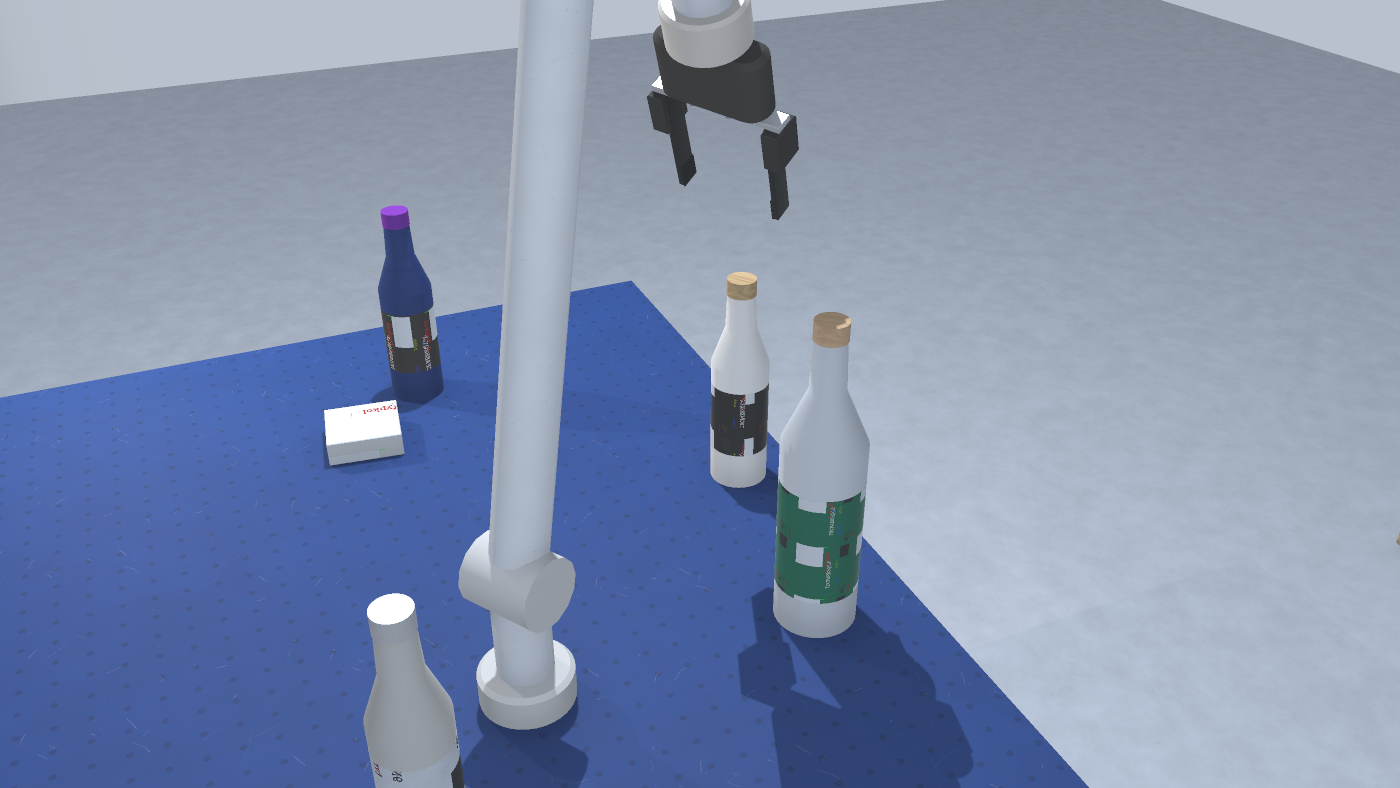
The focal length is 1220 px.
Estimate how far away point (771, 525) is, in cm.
123.9
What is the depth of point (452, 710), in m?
0.830
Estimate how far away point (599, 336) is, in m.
1.588
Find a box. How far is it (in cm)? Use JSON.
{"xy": [363, 432], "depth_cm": 133.9}
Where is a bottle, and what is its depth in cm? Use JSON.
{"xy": [739, 390], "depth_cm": 123.4}
